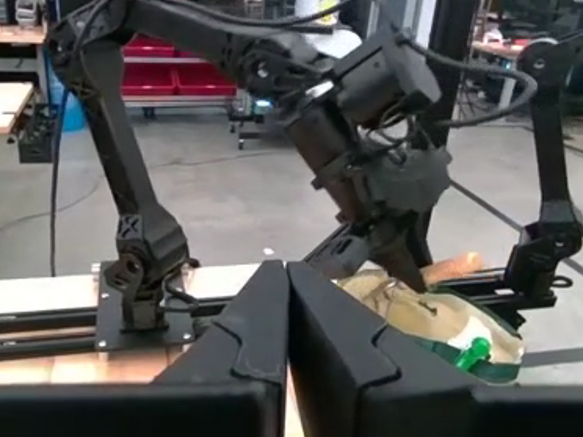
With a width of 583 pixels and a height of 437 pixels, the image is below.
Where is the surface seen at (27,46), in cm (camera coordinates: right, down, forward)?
(-206.3, -134.6, 371.5)

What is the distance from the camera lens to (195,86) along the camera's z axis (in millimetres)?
4399

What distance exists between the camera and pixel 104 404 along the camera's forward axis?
0.035 meters

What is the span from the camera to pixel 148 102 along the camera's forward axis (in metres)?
4.256

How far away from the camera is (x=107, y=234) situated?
8.670ft

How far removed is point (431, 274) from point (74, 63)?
0.438 meters

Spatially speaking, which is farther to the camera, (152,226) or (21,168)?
(21,168)

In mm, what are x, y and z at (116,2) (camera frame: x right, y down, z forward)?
(-183, -227, 506)

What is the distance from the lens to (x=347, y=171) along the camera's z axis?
17.96 inches

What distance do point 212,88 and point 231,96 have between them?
18.6 centimetres

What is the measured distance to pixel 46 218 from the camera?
8.947 ft

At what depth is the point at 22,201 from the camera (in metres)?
2.870

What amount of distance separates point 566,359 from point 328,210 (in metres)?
1.533

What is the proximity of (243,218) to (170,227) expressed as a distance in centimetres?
239.9

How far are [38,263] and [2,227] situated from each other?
0.458 m

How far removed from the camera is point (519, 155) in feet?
14.864

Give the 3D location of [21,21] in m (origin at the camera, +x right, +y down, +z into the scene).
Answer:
(-2.206, -1.612, 3.866)

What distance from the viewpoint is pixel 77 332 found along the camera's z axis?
2.152ft

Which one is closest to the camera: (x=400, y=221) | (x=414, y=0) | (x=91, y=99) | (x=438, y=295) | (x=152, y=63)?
(x=400, y=221)

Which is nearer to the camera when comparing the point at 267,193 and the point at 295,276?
the point at 295,276

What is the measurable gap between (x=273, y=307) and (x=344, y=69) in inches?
15.05

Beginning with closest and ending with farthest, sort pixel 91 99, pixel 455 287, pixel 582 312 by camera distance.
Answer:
pixel 91 99, pixel 455 287, pixel 582 312

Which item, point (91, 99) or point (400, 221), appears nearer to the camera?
point (400, 221)
